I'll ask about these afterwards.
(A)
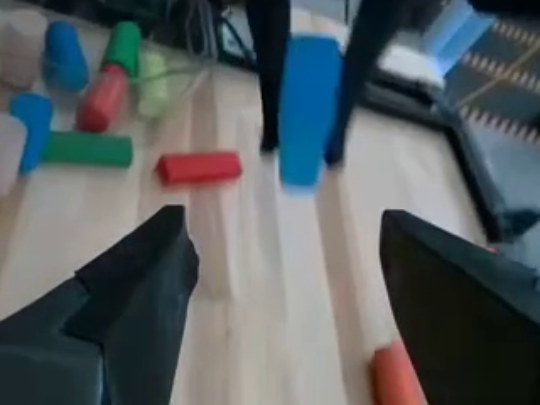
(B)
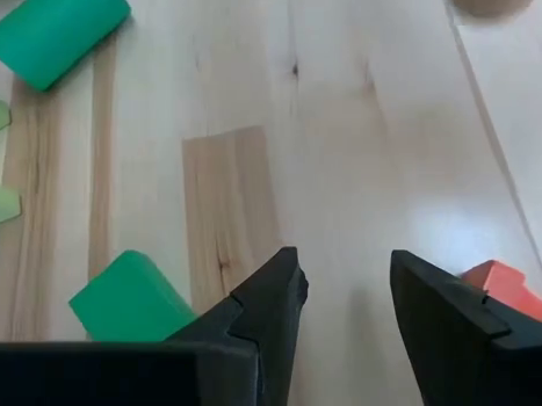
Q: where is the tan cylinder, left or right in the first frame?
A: left
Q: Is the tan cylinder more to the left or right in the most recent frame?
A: right
